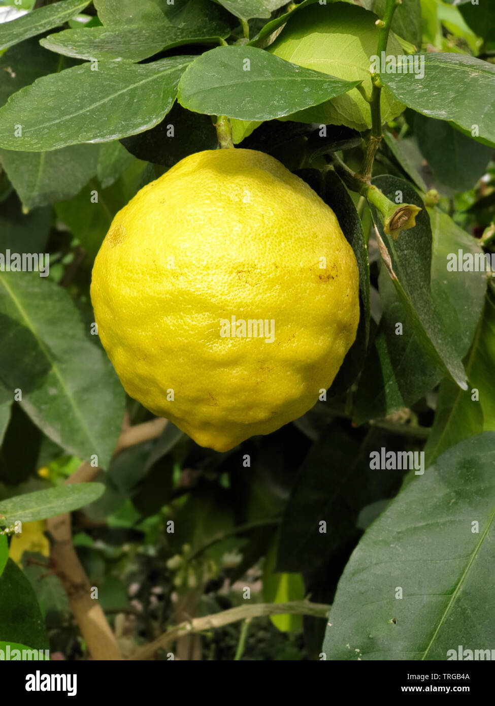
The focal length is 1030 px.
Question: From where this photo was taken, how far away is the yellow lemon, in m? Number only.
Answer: 0.348

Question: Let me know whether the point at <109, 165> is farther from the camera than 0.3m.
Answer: Yes.

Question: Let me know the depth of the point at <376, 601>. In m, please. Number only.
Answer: 0.393

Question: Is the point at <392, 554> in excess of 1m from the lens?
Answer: No.

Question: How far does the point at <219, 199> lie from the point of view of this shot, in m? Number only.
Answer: 0.357

